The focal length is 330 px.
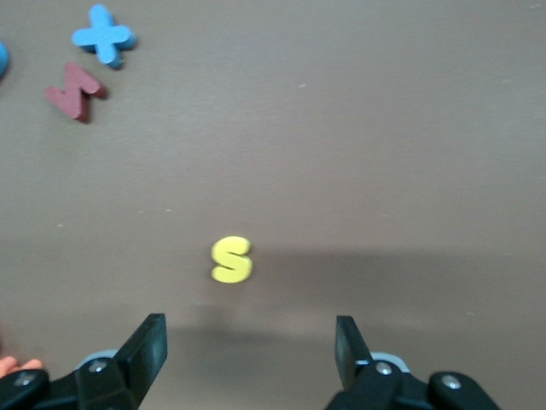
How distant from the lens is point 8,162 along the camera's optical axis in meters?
0.19

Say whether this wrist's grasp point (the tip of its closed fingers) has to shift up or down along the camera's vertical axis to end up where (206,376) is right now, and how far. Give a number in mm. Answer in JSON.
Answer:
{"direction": "down", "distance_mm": 39}

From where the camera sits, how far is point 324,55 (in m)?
0.18

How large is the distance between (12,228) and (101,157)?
6.7 centimetres

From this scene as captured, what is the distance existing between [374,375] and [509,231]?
135mm

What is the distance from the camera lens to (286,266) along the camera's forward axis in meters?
0.19

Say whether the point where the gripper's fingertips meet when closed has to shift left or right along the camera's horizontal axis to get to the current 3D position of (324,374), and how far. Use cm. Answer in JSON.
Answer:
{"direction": "right", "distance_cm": 3.9}

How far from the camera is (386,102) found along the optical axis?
182 millimetres

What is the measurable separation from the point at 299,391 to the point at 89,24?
24.0cm

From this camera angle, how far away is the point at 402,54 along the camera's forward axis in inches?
7.10

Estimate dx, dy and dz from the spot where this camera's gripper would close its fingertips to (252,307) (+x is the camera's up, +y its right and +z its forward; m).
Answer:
(0.002, -0.002, 0.025)

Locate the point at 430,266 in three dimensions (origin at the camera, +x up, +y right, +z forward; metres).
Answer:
(-0.034, 0.088, 0.186)

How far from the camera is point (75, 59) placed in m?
0.18

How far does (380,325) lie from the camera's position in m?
0.19

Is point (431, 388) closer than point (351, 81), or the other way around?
point (431, 388)

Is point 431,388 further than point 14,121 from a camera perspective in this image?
No

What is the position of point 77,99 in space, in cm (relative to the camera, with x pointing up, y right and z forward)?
(5.7, -10.6, 17.6)

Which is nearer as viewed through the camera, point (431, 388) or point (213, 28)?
point (431, 388)

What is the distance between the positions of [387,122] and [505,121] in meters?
0.07

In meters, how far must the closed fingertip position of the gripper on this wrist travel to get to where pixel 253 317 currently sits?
0.03

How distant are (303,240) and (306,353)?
66 millimetres

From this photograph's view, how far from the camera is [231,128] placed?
7.24 inches

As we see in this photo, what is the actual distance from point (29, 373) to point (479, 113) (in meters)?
0.23

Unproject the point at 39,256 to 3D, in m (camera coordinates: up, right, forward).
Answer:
(-0.029, -0.136, 0.189)

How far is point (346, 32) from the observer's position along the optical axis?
0.18 meters
